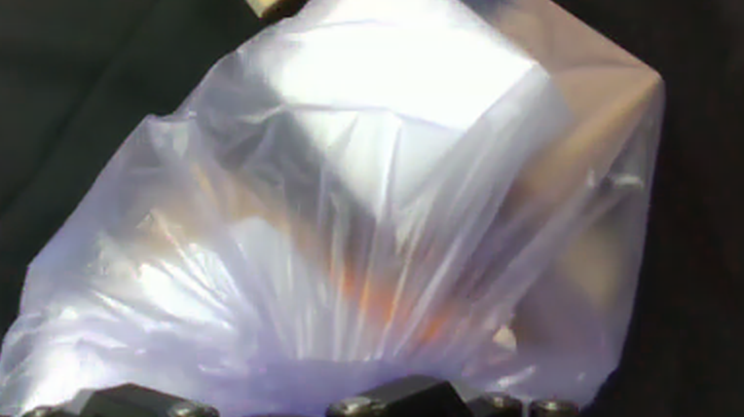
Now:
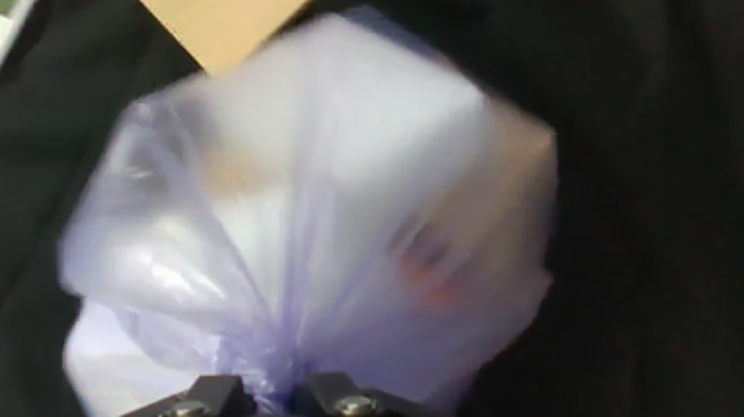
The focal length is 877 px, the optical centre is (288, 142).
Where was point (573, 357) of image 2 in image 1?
[634, 387]
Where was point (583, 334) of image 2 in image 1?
[650, 360]
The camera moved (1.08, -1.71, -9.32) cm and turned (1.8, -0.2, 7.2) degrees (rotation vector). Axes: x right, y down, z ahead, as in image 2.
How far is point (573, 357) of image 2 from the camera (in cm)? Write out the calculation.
Same point in image 1: (634, 387)
Lens distortion: small
Without the rotation = (634, 387) rotated by (-1.8, 0.2, -7.2) degrees = (671, 371)
Parallax in x = 671 − 573 = 98 px
Pixels from centre = 671 − 288 = 383 px
Depth = (focal length × move right − pixels from centre × move ahead) / parallax = (877 × 1.08 − 383 × (-9.32)) / 98 = (947.16 − (-3569.56)) / 98 = 4516.72 / 98 = 46.1 cm
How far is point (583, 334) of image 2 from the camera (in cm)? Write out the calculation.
Same point in image 1: (650, 360)
Lens distortion: small
Without the rotation = (650, 360) rotated by (-1.8, 0.2, -7.2) degrees = (683, 342)
Parallax in x = 683 − 583 = 100 px
Pixels from centre = 683 − 288 = 395 px
Depth = (focal length × move right − pixels from centre × move ahead) / parallax = (877 × 1.08 − 395 × (-9.32)) / 100 = (947.16 − (-3681.4)) / 100 = 4628.56 / 100 = 46.3 cm
